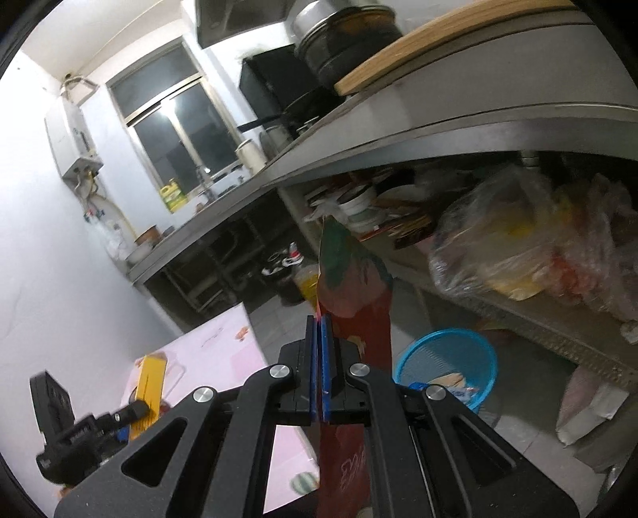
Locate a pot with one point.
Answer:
(343, 40)

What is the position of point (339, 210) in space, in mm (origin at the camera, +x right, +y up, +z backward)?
(94, 236, -1056)

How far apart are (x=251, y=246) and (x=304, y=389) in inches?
64.32

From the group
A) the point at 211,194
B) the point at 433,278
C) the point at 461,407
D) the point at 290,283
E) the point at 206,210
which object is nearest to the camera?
the point at 461,407

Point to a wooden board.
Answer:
(432, 35)

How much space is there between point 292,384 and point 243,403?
19 mm

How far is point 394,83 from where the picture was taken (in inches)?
7.90

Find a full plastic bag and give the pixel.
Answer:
(518, 239)

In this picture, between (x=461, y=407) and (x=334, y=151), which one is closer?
(x=461, y=407)

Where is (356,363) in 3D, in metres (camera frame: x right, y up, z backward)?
(0.013, -0.035, -0.080)

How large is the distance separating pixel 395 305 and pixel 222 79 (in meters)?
2.080

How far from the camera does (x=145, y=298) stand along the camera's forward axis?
1196 millimetres

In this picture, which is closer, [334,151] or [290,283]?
[334,151]

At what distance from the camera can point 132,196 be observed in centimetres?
143.4

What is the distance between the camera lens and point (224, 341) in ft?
1.804

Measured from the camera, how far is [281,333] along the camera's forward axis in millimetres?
1334

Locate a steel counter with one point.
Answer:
[439, 132]

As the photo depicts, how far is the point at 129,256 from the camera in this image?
114.1cm

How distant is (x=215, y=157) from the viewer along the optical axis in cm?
172.5

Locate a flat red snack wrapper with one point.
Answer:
(351, 279)

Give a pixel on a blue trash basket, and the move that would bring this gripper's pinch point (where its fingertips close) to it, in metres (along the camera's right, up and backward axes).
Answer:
(447, 363), offset (0.382, -0.255, -0.484)

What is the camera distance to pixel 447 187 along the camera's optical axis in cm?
60.5

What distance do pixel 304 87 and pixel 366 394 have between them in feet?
4.583
